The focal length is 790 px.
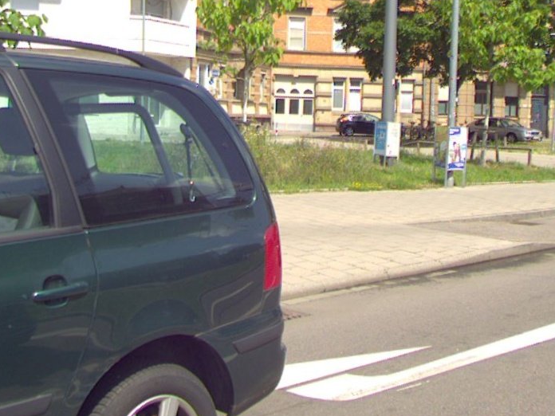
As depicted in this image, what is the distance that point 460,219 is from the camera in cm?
1265

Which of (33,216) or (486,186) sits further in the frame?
(486,186)

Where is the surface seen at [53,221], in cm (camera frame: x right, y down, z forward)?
(-119, 7, 410)

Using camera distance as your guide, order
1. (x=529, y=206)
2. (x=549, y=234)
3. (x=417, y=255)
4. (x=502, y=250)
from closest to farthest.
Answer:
1. (x=417, y=255)
2. (x=502, y=250)
3. (x=549, y=234)
4. (x=529, y=206)

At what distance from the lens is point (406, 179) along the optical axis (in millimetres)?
16222

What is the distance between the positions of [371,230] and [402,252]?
3.94 ft

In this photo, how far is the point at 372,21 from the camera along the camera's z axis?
121ft

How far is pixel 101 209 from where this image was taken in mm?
4154

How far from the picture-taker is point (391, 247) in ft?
30.7

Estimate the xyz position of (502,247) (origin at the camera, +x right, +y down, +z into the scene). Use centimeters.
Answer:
(265, 43, 990)

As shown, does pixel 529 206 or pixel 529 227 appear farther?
pixel 529 206

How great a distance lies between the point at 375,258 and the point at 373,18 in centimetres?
3109

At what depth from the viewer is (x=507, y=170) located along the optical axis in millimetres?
21194

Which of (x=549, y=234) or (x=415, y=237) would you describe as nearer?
(x=415, y=237)

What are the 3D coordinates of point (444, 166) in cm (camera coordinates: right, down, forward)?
(346, -87, 1717)

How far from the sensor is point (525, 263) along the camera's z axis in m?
9.46

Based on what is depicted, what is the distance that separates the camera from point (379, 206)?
509 inches

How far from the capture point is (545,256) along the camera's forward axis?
9922 mm

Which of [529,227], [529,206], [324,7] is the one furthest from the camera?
[324,7]

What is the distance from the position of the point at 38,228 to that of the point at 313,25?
50102 mm

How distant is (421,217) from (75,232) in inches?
344

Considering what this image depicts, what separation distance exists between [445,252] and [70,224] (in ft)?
19.5

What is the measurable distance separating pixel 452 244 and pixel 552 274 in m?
1.31
